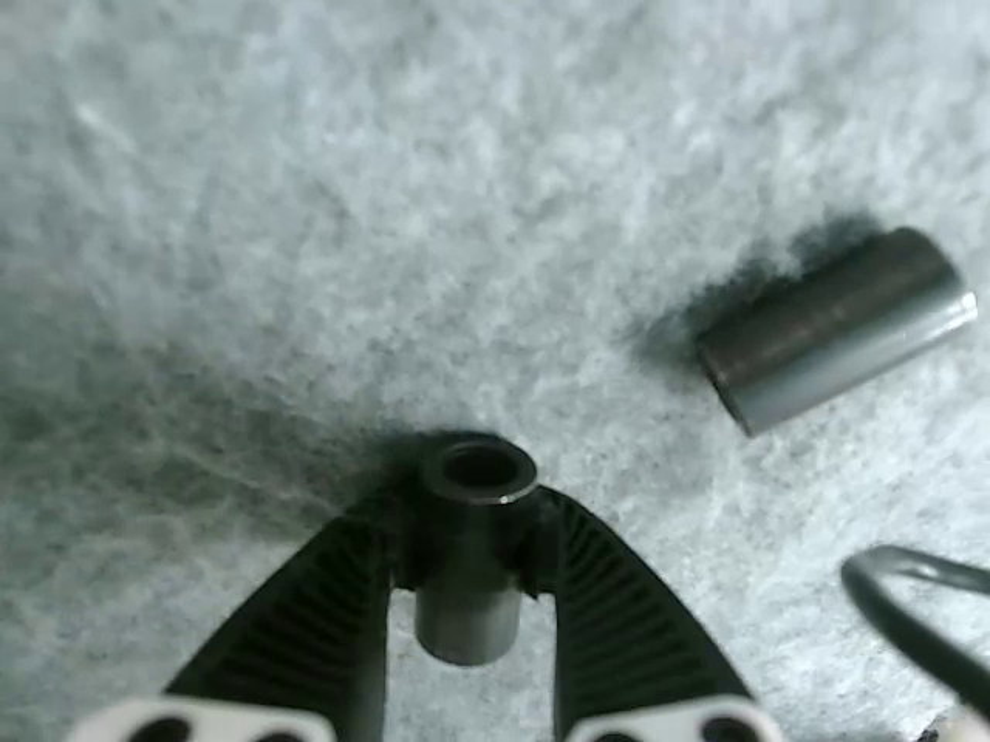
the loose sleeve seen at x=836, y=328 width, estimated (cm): 1.7
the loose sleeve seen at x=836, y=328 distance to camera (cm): 9.4
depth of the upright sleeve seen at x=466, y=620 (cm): 10.8
